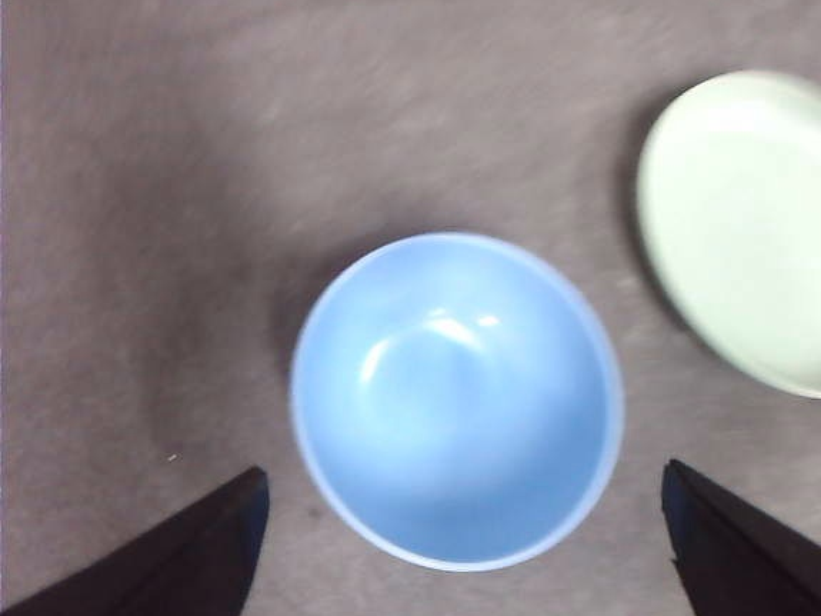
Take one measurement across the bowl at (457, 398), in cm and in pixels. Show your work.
Real size ~ 13.6 cm
Edges: (456, 233), (456, 570)
Size in the image = 570 - 233 = 337 px
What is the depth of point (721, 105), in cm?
39.3
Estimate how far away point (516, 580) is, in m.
0.305
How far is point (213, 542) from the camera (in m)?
0.099
